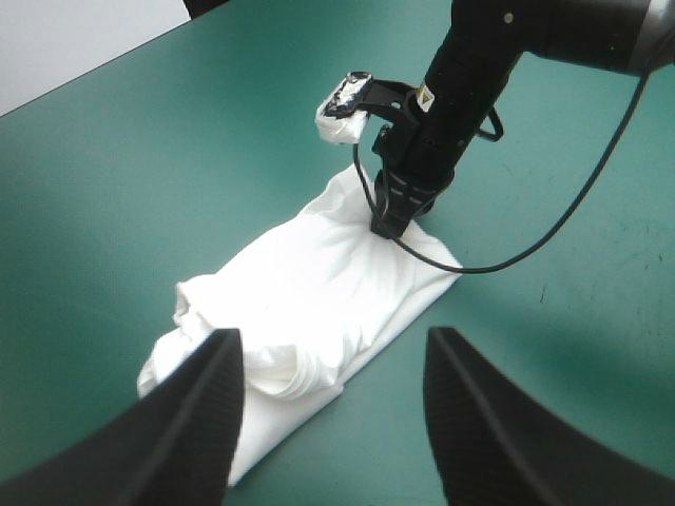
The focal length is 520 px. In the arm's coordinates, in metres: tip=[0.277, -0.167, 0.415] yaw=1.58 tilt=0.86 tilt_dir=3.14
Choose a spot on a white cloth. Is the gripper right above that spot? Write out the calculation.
White cloth: at (320, 292)
Going straight down, the gripper lands at: (337, 469)
Offset right in the image ~ -0.012 m
Offset up in the image ~ 0.146 m
Image right, in the arm's axes = (cos(yaw), sin(yaw)) = (cos(1.58), sin(1.58)) = (-0.009, 1.000)
Image up, in the arm's axes = (-sin(yaw), cos(yaw)) = (-1.000, -0.009)
Move = offset right * image right + offset up * image up = -0.012 * (-0.009, 1.000) + 0.146 * (-1.000, -0.009) = (-0.146, -0.013) m
New position = tip + move = (0.277, -0.167) + (-0.146, -0.013) = (0.131, -0.180) m
Length of the move = sqrt((-0.146)**2 + (-0.013)**2) = 0.147 m
Lined up (within 0.02 m)? 0.147 >= 0.02, so no
